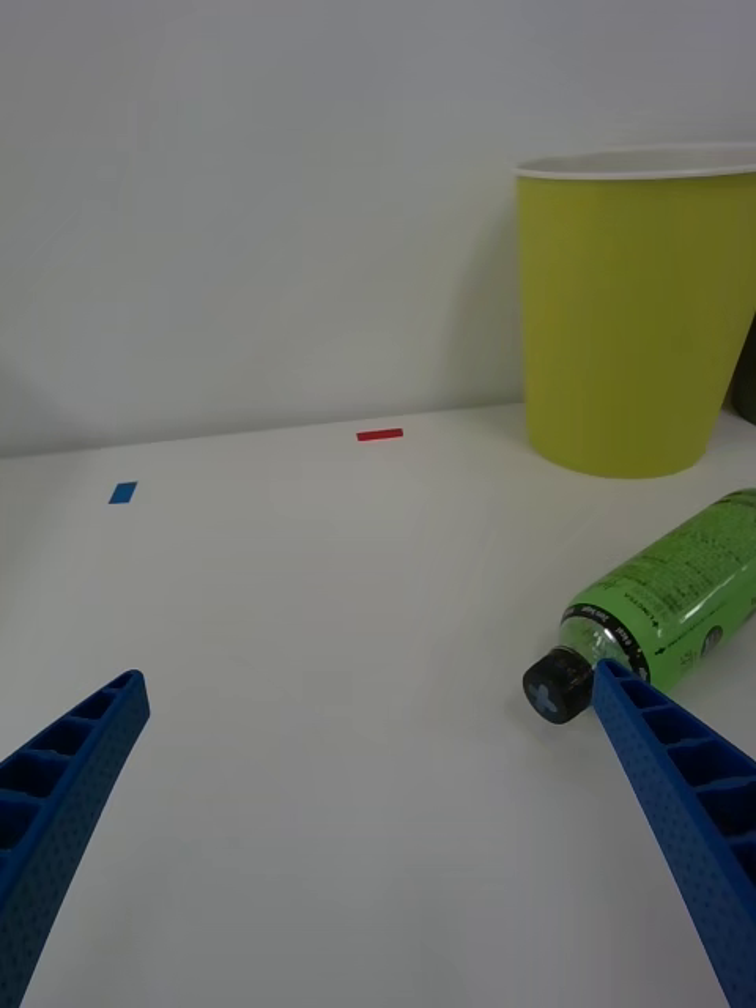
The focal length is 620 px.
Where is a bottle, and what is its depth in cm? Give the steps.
Pixel: (673, 604)
Edge pixels: (622, 565), (690, 668)
Size in pixels = √((690 − 622)² + (668 − 565)²) = 123 px
True size ≈ 6.0 cm
Depth = focal length × true size ÷ size in pixels = 620 × 6.0 ÷ 123 = 30.2 cm
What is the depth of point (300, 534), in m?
0.49
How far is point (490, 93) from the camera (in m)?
0.51
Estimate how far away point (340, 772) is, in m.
0.30
